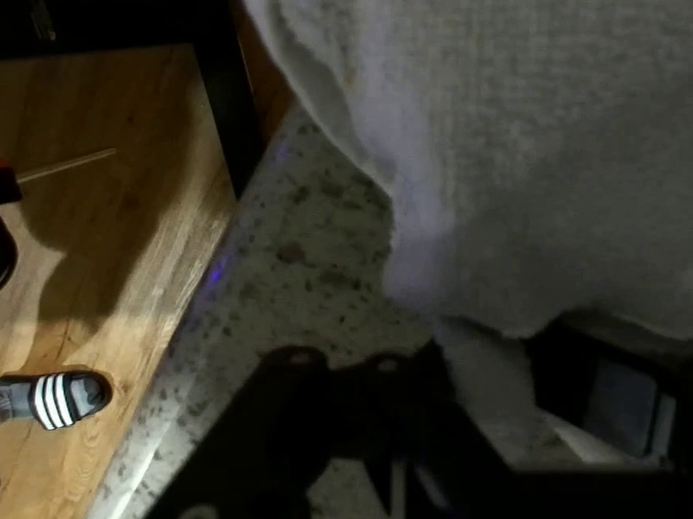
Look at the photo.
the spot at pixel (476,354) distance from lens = 121 mm
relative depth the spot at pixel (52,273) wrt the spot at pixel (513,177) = 1232 mm
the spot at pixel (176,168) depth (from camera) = 1174 mm
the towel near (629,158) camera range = 105 mm
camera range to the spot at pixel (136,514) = 224 mm
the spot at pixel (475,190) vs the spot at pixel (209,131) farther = The spot at pixel (209,131)
